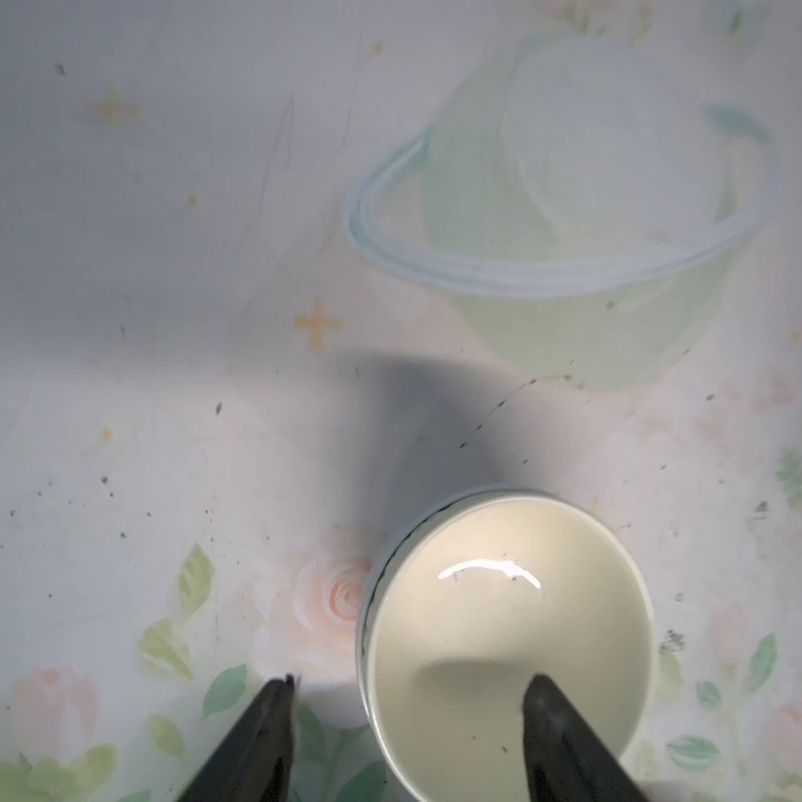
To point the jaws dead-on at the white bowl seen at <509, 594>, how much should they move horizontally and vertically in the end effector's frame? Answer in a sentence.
Move 5.2 centimetres to the right and 8.8 centimetres down.
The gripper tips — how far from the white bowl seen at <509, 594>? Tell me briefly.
About 14.9 centimetres.
